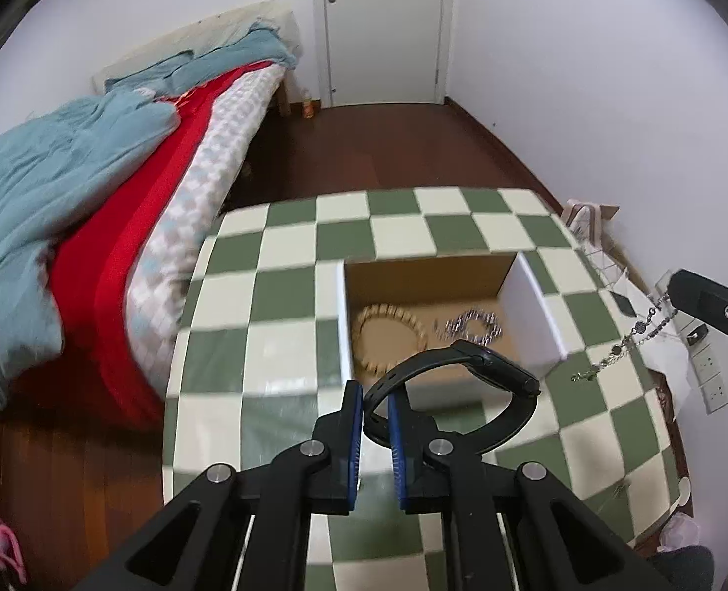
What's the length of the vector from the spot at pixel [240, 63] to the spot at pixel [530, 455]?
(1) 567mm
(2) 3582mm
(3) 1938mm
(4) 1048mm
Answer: 3
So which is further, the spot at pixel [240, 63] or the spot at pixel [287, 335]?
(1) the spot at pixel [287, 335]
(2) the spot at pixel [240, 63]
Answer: 2
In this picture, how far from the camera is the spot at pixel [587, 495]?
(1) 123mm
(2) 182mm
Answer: 2
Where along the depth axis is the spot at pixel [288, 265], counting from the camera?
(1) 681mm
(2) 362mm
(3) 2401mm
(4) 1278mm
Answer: 2
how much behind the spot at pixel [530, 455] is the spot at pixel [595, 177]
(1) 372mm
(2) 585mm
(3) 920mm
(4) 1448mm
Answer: 2
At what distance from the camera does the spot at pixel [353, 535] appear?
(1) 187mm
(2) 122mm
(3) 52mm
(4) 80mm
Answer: 1
